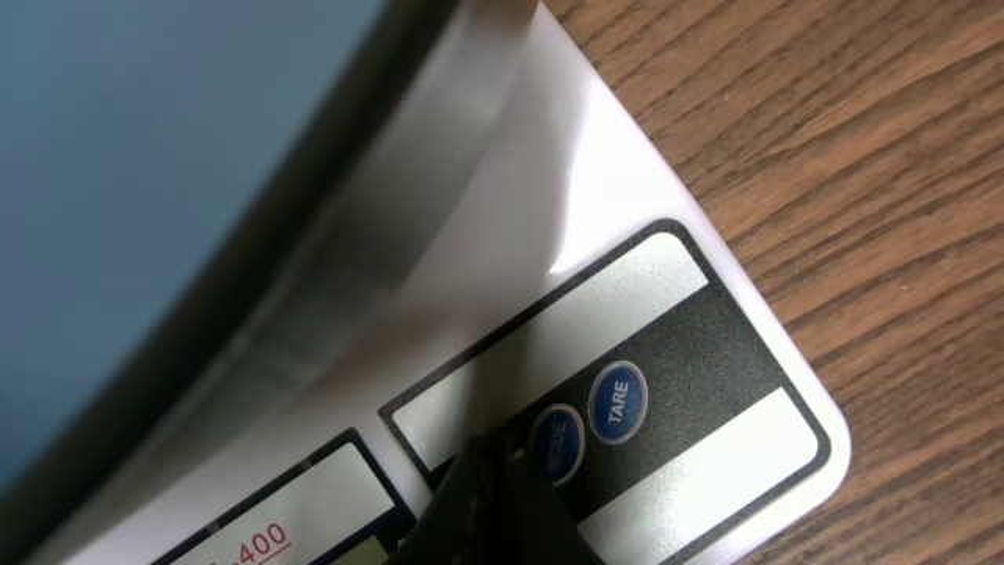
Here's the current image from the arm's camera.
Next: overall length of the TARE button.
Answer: 0.016 m
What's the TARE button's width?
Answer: 0.011 m
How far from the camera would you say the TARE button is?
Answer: 0.096 m
